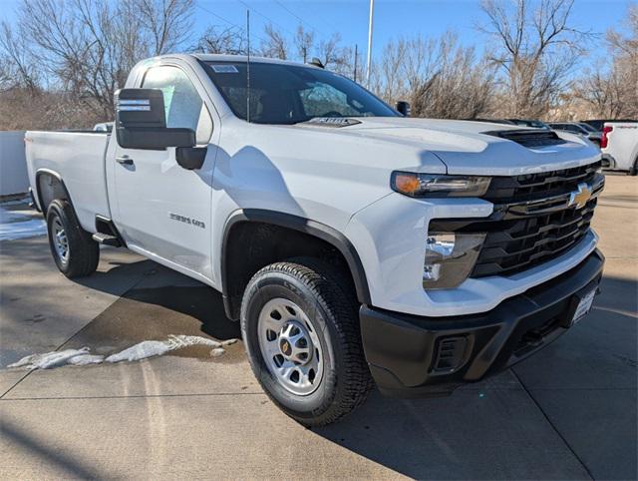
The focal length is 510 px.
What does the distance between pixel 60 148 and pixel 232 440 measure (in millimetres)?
3660

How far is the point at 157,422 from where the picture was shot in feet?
9.32

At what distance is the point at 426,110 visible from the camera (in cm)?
1670

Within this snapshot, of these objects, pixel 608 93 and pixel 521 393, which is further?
pixel 608 93

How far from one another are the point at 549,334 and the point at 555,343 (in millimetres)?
1413

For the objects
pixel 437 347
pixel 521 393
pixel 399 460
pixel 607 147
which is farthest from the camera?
pixel 607 147

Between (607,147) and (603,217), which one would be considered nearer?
(603,217)

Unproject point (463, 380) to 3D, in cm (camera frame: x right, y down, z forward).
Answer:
(63, 61, 224)

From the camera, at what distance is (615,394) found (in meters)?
3.13

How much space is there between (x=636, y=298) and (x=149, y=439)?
4.37m

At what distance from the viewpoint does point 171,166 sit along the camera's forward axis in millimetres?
3371

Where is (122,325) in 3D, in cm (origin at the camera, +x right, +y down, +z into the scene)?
(-160, 69, 416)

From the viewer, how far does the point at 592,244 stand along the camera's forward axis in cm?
304

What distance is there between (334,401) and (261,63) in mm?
2540

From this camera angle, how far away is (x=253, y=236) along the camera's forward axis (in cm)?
303

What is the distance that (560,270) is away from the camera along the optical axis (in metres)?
2.57

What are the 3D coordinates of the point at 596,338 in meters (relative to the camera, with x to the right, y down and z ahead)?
(2.11, 0.75, 3.88)

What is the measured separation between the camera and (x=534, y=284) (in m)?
2.37

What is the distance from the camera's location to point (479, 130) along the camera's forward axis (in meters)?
2.62

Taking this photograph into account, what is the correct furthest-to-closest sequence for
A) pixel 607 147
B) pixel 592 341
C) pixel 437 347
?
pixel 607 147 → pixel 592 341 → pixel 437 347

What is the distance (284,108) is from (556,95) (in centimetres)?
3264

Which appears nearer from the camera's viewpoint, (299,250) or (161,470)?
(161,470)

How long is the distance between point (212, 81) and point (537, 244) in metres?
2.22
